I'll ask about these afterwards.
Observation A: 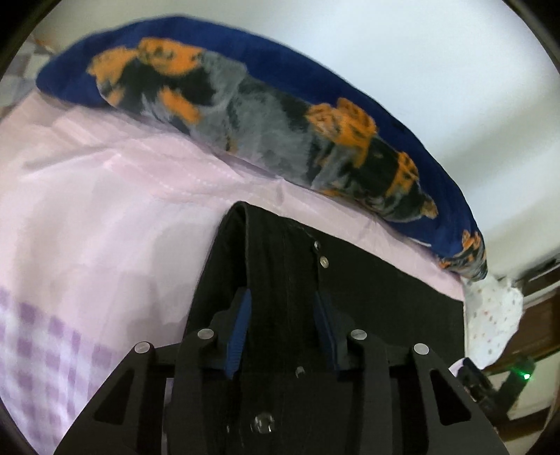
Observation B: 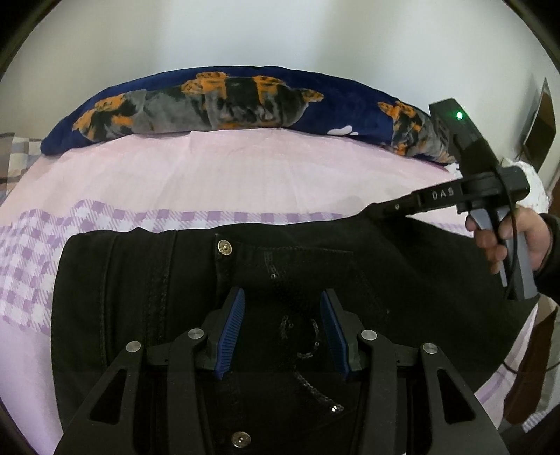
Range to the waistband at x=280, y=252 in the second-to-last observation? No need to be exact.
161 mm.
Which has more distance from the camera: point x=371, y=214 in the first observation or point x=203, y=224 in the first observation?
Point x=371, y=214 in the first observation.
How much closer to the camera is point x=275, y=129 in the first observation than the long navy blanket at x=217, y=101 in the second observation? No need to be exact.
115 mm.
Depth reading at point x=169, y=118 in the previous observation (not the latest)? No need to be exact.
144 mm.
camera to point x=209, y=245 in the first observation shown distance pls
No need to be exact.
144 mm.
